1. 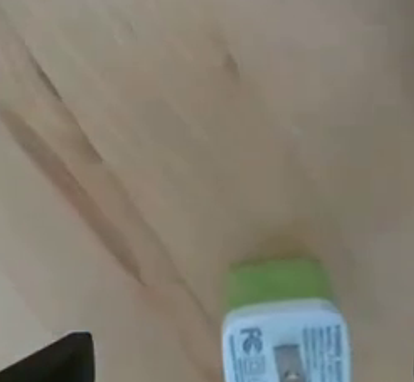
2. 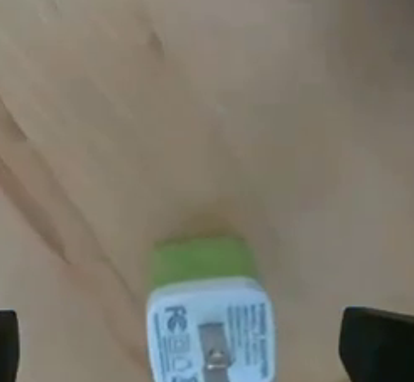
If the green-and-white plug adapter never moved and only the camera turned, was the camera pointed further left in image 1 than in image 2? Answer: yes
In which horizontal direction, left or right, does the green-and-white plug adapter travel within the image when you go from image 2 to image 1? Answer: right
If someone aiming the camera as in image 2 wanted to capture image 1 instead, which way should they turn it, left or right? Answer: left
